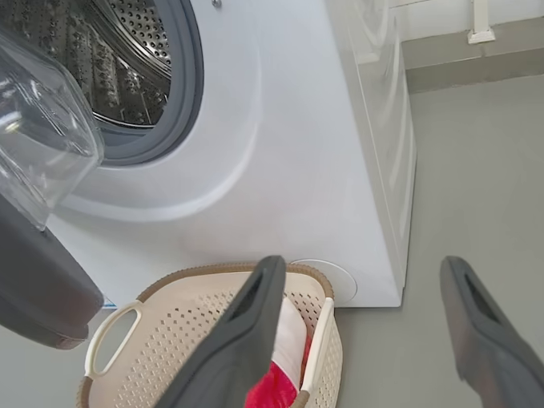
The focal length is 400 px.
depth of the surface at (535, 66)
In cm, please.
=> It's roughly 98.2 cm from the lens.
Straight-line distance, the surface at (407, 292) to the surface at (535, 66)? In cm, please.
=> 82.0 cm or so.
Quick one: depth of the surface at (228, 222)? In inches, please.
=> Its depth is about 21.0 in.
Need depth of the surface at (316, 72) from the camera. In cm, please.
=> I'd estimate 36.6 cm.
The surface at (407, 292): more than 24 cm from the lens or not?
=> yes
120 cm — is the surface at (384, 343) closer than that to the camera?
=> yes
